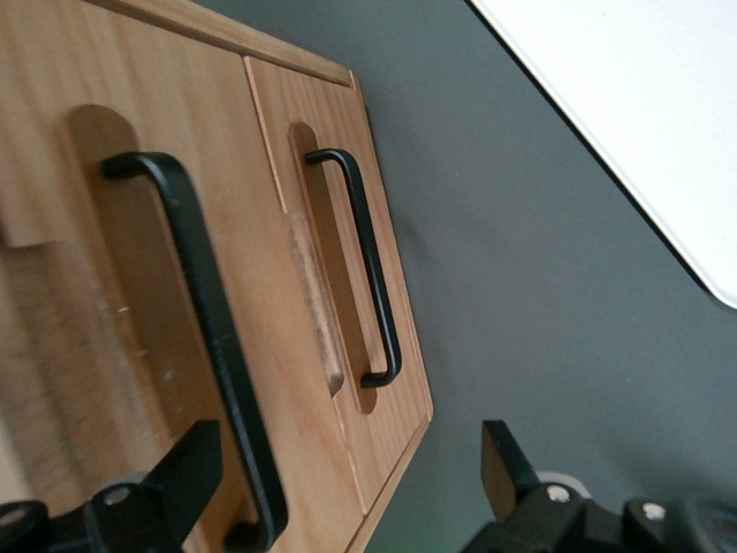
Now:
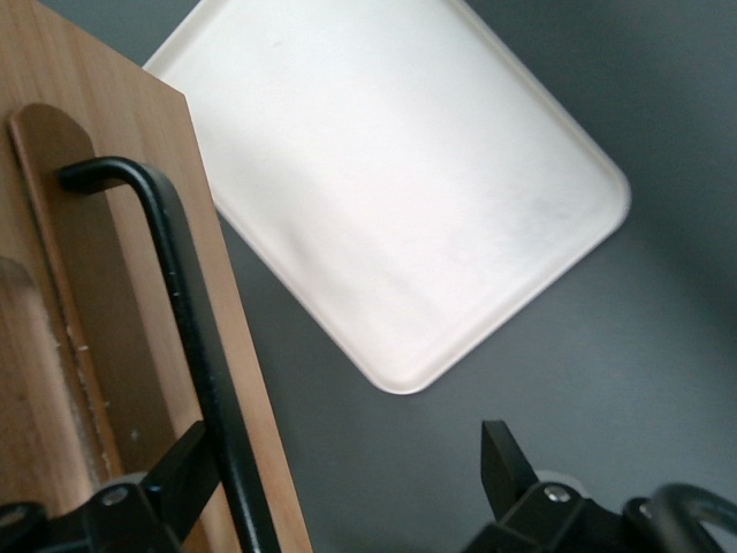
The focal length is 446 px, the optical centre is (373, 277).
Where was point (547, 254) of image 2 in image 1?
out of view
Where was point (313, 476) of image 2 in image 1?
[607, 391]
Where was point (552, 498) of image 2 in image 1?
on the gripper
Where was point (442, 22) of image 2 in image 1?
out of view
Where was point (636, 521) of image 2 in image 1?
on the gripper
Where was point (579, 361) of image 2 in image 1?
out of view
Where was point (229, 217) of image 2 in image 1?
[549, 87]
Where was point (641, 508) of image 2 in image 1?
on the gripper
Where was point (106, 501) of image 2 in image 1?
on the gripper
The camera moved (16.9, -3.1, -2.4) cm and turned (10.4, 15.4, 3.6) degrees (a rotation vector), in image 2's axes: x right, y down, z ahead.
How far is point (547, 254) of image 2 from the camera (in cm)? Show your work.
Same point in image 1: out of view, so can't triangulate
Estimated depth: about 38.6 cm
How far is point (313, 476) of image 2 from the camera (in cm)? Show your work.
Same point in image 1: (607, 391)
Lens distortion: small
With the camera's turn undone = (607, 391) rotated by (-10.4, -15.4, -3.6) degrees = (488, 455)
Shift in x = 488 - 313 = 175 px
Pixels from centre = 488 - 373 = 115 px
Depth = (focal length * move right - pixels from centre * move ahead) / shift = (446 * 16.9 - 115 * (-2.4)) / 175 = (7537.4 - (-276)) / 175 = 7813.4 / 175 = 44.6 cm
